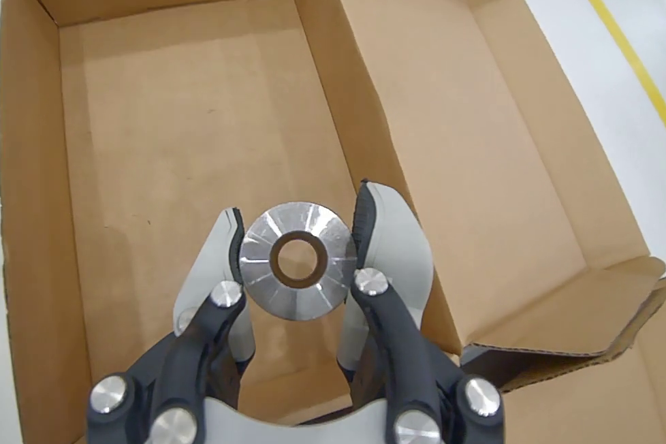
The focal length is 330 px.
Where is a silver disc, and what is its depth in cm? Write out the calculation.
Pixel: (310, 297)
Edge pixels: (297, 201), (297, 319)
Apparent span = 319 − 201 = 118 px
Real span ≈ 4.0 cm
Distance = focal length × real span / apparent span = 330 × 4.0 / 118 = 11.2 cm
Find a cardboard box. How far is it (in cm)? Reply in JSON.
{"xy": [180, 72], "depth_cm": 26.2}
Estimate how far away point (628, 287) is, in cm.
21.1
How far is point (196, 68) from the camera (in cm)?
26.4
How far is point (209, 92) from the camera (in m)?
0.26
